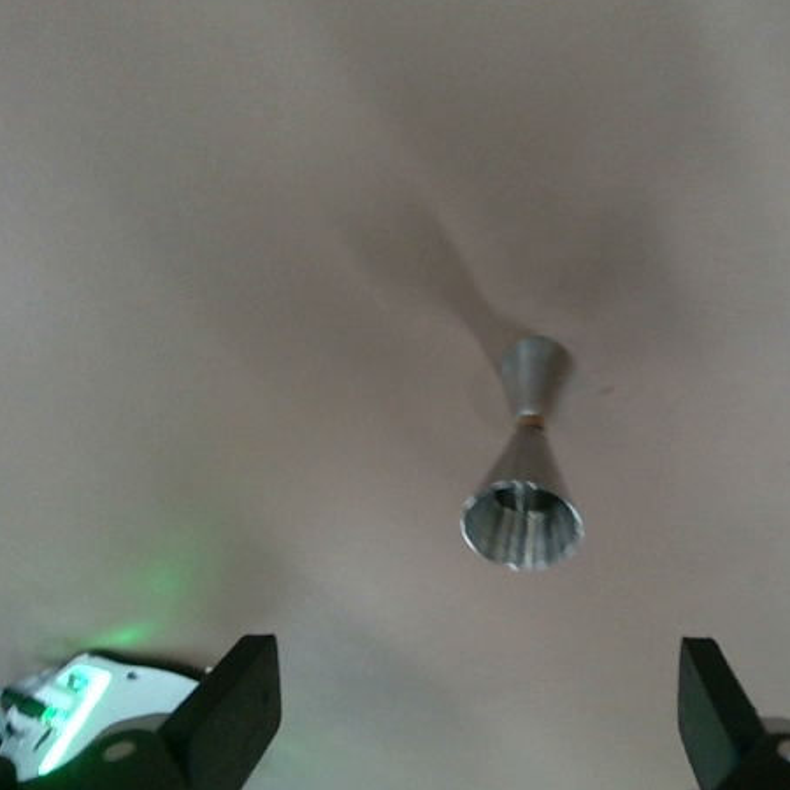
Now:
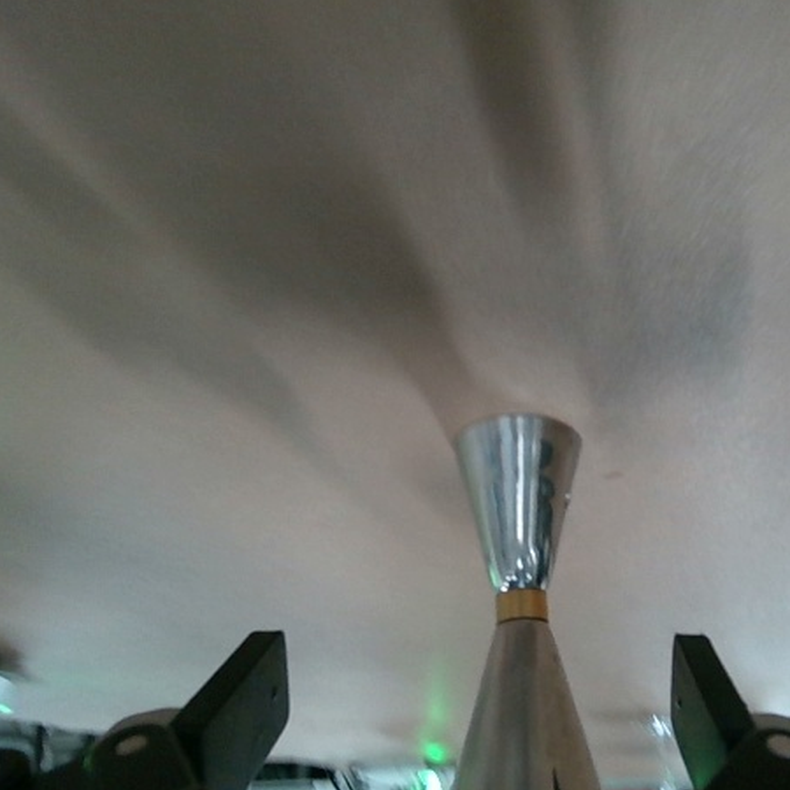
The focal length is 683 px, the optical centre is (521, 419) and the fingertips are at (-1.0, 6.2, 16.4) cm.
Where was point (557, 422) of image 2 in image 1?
[556, 343]
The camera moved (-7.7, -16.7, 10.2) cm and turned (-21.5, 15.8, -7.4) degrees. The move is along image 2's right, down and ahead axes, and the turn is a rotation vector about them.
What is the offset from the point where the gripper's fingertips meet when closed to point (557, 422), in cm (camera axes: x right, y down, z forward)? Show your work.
In image 1: (556, 343)
Lens distortion: small
With the camera's turn undone = (556, 343) rotated by (21.5, -15.8, 7.4) degrees = (385, 44)
Shift in y = 44 - 422 = -378 px
Pixels from centre = 44 - 419 = -375 px
Depth = (focal length * move down - pixels from centre * move ahead) / shift = (683 * (-16.7) - (-375) * 10.2) / (-378) = (-11406.1 - (-3825)) / (-378) = -7581.1 / (-378) = 20.1 cm
Right of the camera = (x - centre x) * depth / focal length = (557 - 521) * 20.1 / 683 = 1.1 cm
Down from the camera = (y - centre y) * depth / focal length = (422 - 419) * 20.1 / 683 = 0.1 cm
From the fingertips = (right, down, depth) - fingertips = (1.1, 0.1, 20.1) - (-1.0, 6.2, 16.4) = (2.1, -6.1, 3.7) cm
Would the fingertips close on that exact spot? no
